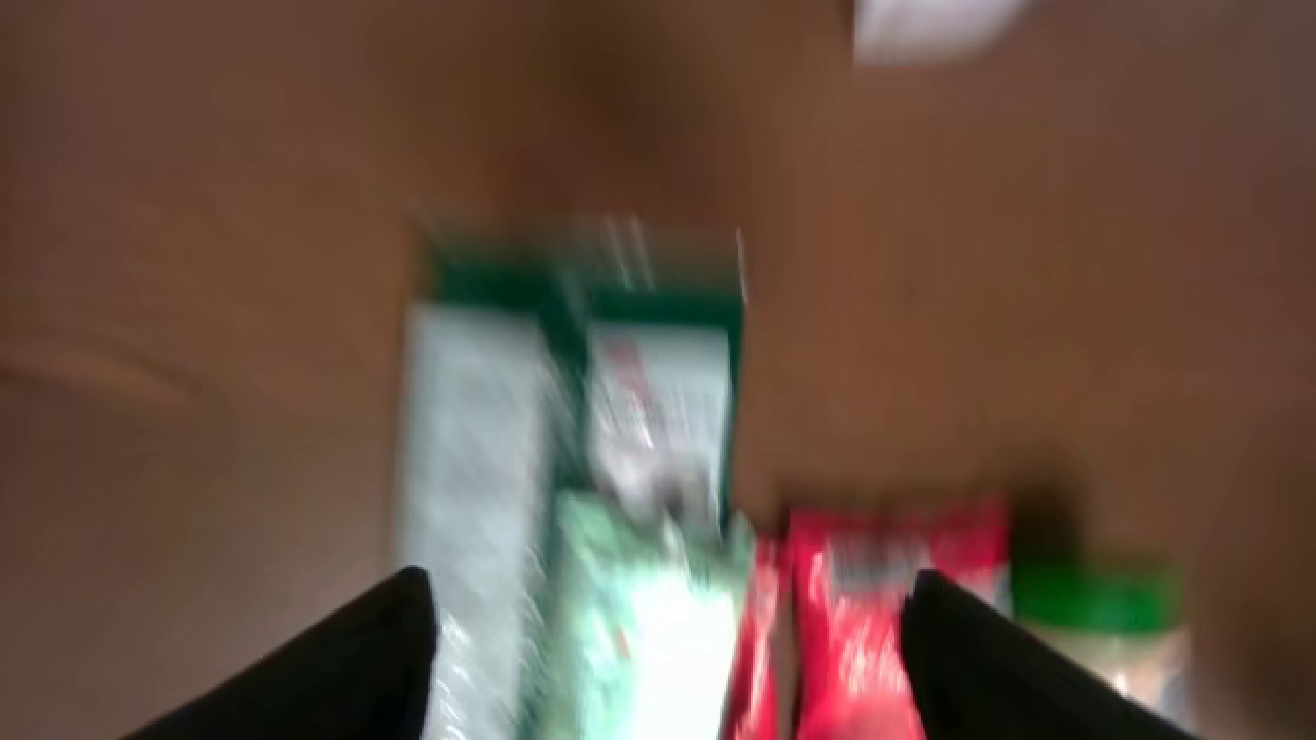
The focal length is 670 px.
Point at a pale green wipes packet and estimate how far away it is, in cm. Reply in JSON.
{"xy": [646, 607], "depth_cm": 24.8}
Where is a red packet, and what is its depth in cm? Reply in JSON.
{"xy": [860, 553], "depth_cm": 27.4}
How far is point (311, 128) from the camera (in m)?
0.265
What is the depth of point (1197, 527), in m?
0.353
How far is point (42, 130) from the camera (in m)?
0.245
